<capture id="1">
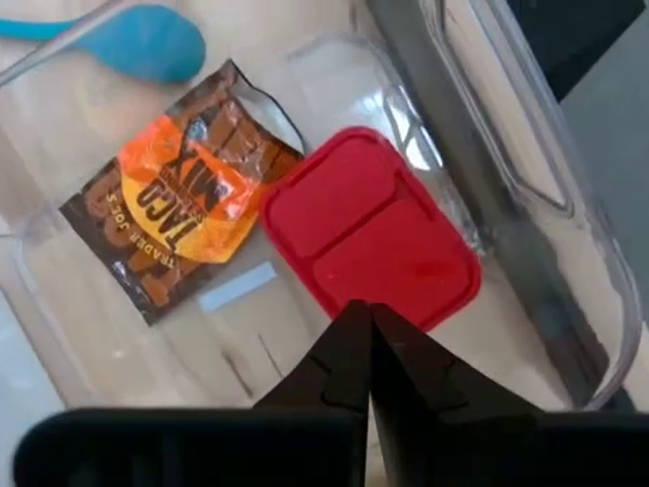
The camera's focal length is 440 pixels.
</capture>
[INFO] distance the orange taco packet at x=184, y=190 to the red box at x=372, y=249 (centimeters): 11.9
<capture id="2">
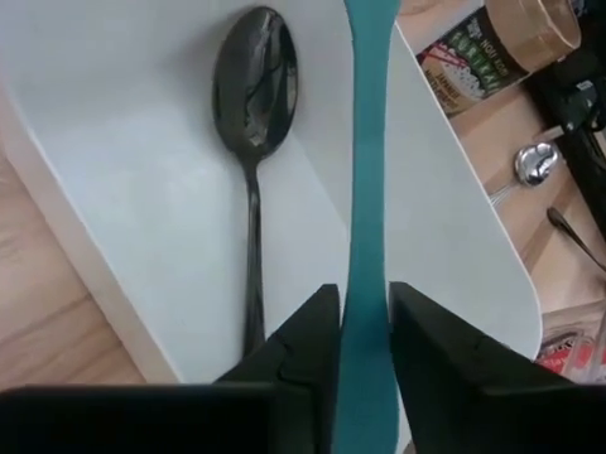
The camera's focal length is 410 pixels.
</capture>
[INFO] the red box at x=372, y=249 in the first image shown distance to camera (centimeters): 13.2
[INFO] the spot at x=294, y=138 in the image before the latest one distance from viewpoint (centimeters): 19.7
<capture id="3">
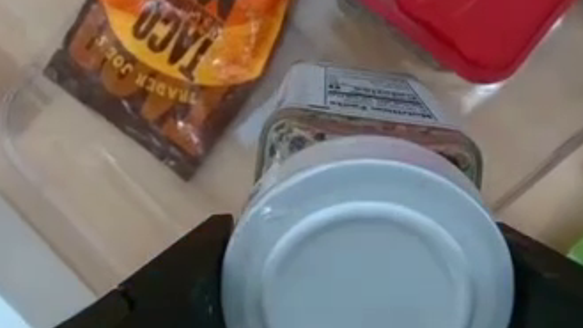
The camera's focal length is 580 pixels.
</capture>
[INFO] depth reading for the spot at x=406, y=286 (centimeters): 8.5
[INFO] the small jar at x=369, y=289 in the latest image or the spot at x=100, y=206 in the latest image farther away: spot at x=100, y=206 in the latest image
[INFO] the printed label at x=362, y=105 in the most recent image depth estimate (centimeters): 11.9
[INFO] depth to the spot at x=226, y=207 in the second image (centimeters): 19.3
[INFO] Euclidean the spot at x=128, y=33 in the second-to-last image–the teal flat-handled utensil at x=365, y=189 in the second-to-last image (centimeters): 13.5
